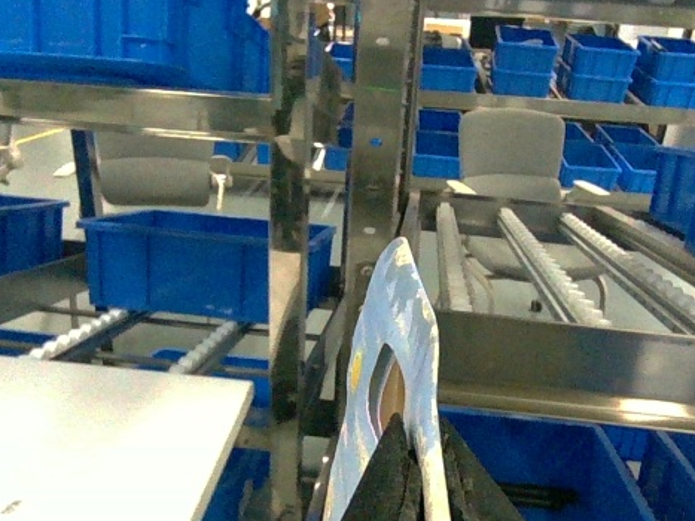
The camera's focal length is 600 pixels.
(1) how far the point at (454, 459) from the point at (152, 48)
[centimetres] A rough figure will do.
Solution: 62 centimetres
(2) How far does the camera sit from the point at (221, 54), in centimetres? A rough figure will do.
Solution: 78 centimetres
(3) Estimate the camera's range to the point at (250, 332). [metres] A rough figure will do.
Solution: 1.17 metres
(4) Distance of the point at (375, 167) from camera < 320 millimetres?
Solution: nope
